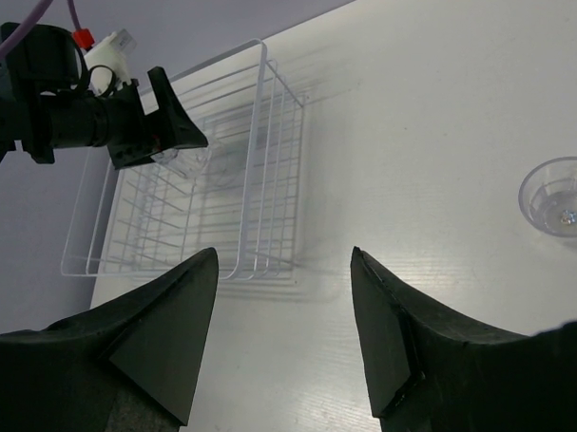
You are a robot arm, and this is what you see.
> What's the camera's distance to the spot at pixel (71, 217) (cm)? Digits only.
77.2
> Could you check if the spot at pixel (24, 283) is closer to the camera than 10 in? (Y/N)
N
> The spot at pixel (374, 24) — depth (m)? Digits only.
0.515
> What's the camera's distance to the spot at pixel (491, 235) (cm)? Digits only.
36.1
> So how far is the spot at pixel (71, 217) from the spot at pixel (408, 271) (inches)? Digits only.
27.1
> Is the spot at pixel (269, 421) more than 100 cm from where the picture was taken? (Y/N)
N
